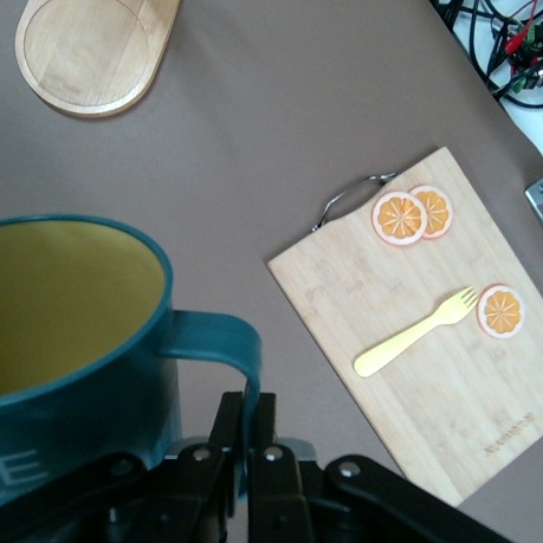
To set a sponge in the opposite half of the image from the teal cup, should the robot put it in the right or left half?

right

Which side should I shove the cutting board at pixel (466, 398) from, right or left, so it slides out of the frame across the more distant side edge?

right

